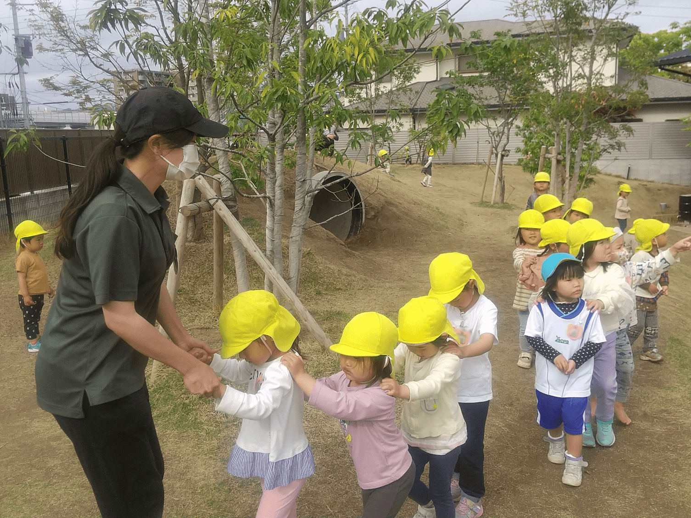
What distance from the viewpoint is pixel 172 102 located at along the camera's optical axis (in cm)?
221

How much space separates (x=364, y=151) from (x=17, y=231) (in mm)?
20243

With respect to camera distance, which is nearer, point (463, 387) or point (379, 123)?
point (463, 387)

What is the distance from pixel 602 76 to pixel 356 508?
1552 cm

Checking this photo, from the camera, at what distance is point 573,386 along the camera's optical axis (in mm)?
3569

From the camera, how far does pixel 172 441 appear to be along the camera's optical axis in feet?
14.2

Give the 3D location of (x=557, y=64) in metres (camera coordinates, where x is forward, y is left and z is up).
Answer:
(14.38, -5.02, 4.61)

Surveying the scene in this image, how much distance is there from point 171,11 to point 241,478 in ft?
13.9

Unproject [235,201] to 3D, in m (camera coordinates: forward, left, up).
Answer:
(6.04, 1.06, 0.56)

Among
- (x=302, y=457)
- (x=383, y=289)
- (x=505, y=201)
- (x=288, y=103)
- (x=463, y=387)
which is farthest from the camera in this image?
(x=505, y=201)

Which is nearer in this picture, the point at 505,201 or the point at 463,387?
the point at 463,387

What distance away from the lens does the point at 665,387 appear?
5368 mm

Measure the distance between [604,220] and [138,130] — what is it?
748 inches

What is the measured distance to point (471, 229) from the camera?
14205mm

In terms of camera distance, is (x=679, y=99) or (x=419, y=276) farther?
(x=679, y=99)

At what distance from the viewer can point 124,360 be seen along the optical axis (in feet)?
6.98

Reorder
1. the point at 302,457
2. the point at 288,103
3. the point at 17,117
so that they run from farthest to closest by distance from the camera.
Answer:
the point at 17,117
the point at 288,103
the point at 302,457

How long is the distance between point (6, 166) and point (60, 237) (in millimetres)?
10816

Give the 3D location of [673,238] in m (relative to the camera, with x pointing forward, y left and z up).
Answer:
(16.06, -8.79, 0.54)

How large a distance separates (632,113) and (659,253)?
22753 mm

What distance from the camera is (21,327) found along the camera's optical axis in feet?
24.3

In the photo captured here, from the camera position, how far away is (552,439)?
4060 millimetres

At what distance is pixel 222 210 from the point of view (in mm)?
4753
